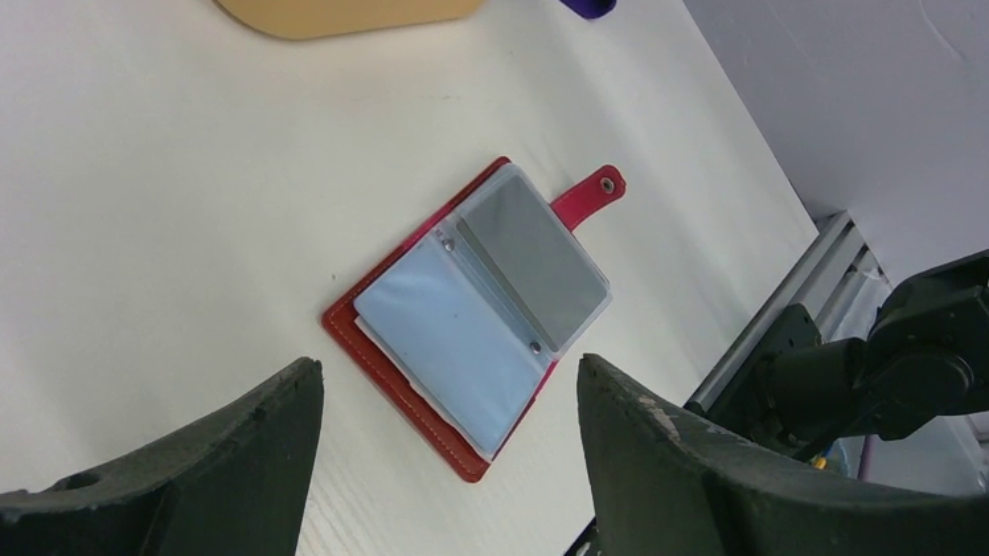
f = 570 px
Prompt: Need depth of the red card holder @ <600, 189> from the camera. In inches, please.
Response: Around 13.2 inches

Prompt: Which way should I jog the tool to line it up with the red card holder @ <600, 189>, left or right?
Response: Right

